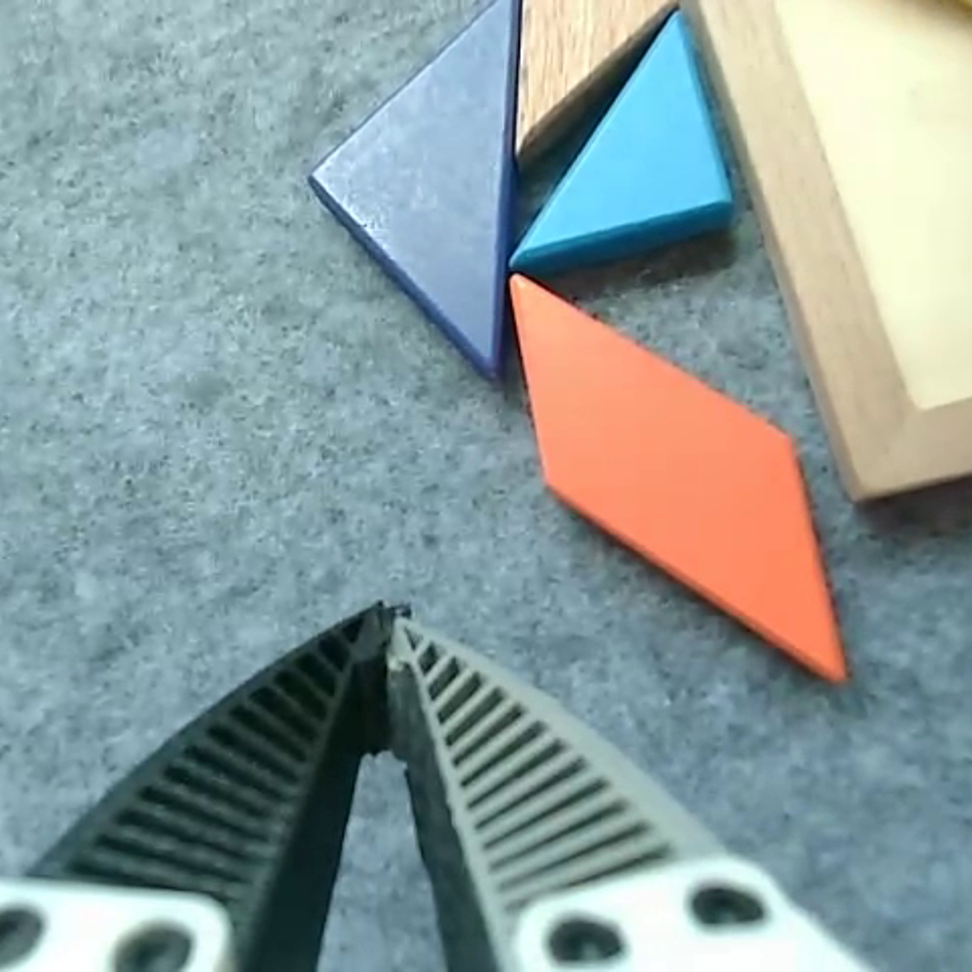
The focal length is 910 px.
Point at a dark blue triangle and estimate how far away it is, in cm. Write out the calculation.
Pixel: (434, 181)
Endpoints: (310, 184), (515, 190)
Apparent size = √((515 − 310)² + (190 − 184)²) = 205 px
True size ≈ 3.4 cm
Depth = focal length × true size ÷ apparent size = 910 × 3.4 ÷ 205 = 15.1 cm
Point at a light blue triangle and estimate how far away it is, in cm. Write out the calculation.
Pixel: (630, 173)
Endpoints: (590, 137), (726, 228)
Apparent size = √((726 − 590)² + (228 − 137)²) = 164 px
True size ≈ 2.5 cm
Depth = focal length × true size ÷ apparent size = 910 × 2.5 ÷ 164 = 13.9 cm
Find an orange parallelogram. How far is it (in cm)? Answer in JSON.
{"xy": [673, 470], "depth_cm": 13.1}
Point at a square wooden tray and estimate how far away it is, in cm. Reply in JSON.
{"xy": [819, 264], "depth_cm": 13.3}
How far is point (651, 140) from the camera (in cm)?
13.9
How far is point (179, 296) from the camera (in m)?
0.165
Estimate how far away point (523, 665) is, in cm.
14.1
